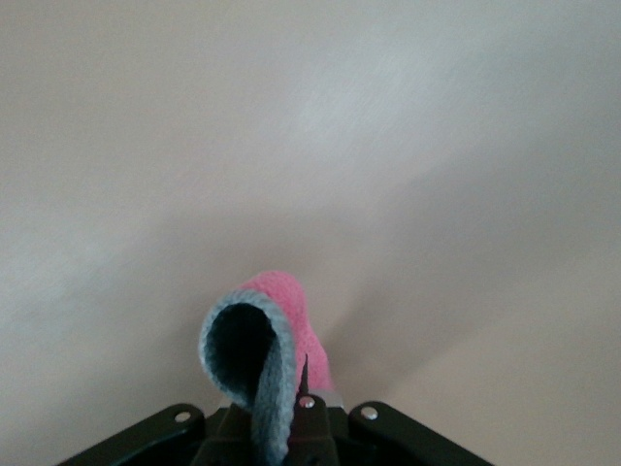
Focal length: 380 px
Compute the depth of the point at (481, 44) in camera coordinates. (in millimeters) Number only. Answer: 232
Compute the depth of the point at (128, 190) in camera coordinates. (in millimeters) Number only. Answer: 229
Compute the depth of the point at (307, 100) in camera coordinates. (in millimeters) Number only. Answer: 229
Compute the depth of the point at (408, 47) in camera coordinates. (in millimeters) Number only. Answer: 229
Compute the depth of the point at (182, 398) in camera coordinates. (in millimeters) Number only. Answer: 248
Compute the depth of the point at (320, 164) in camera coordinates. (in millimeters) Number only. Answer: 235
